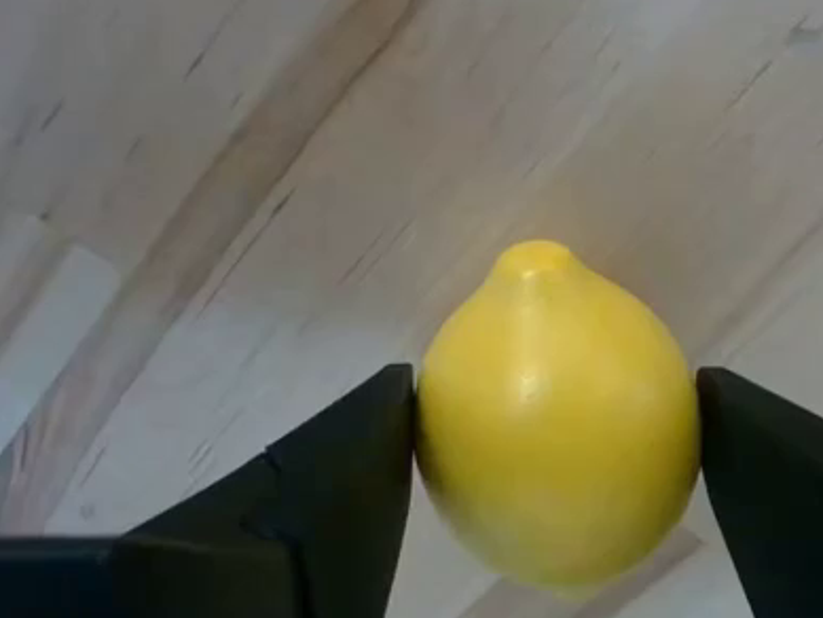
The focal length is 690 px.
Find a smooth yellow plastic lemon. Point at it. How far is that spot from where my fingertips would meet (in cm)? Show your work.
Where the fingertips would meet: pixel (552, 403), depth: about 11.0 cm
Smooth yellow plastic lemon: pixel (557, 394), depth: about 8.5 cm
Forward = object depth - fingertip depth = 8.5 - 11.0 = -2.5 cm
Right of the fingertips: about -0.2 cm
Down from the fingertips: about -0.5 cm
Distance = sqrt(forward^2 + right^2 + down^2) = sqrt((-2.5)^2 + (-0.2)^2 + (-0.5)^2) = 2.6 cm
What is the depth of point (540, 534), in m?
0.088
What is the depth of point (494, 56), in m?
0.106
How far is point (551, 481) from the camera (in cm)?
8.6
